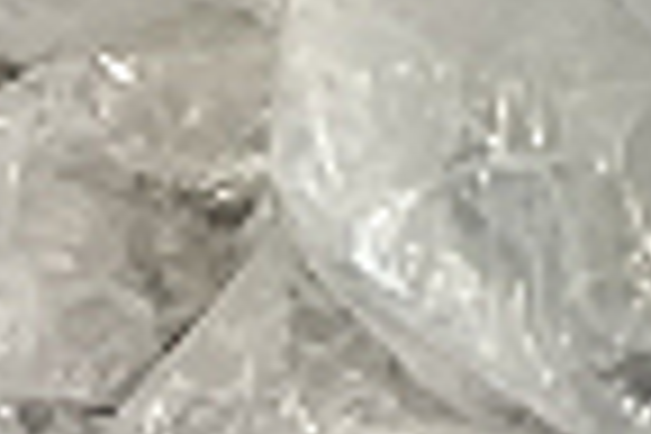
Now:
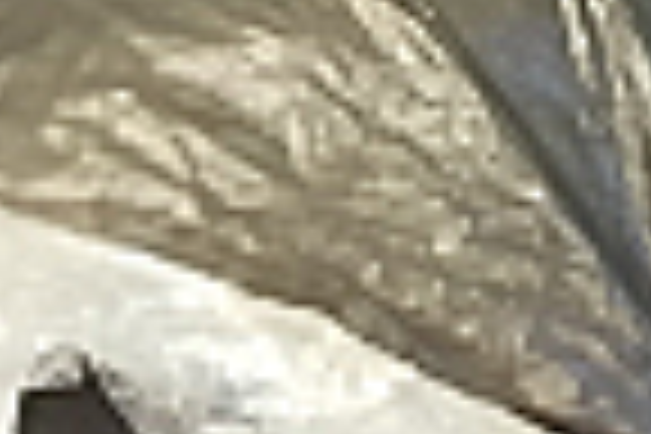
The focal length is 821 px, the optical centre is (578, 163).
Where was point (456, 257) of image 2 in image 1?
out of view
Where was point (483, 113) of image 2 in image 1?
out of view
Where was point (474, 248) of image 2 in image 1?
out of view
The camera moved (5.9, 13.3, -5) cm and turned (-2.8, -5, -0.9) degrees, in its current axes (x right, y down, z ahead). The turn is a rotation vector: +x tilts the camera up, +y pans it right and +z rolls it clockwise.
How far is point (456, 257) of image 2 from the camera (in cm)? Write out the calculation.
Match in image 1: out of view, so can't triangulate
Depth by eye ≈ 12.5 cm
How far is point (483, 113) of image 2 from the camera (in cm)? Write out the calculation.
Match in image 1: out of view, so can't triangulate
Depth by eye ≈ 12.9 cm
